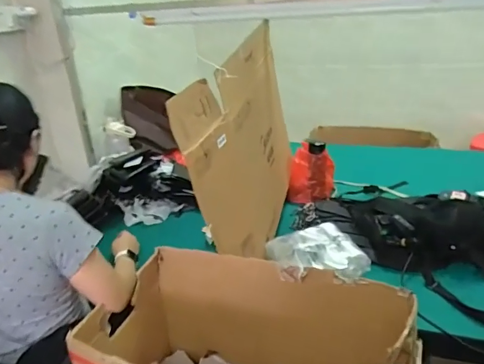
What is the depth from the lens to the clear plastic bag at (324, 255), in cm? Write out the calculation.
Opposite edges: (266, 243), (370, 266)
True size parallel to the image plane ≈ 29.6 cm
Apparent size = √((370 − 266)² + (266 − 243)²) = 107 px
Focal length ≈ 420 px
Distance from the camera = focal length × true size ÷ apparent size = 420 × 29.6 ÷ 107 = 116.2 cm
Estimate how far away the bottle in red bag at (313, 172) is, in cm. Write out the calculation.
Opposite edges: (305, 141), (305, 204)
True size parallel to the image plane ≈ 23.3 cm
Apparent size = 204 − 141 = 63 px
Distance from the camera = focal length × true size ÷ apparent size = 420 × 23.3 ÷ 63 = 155.3 cm
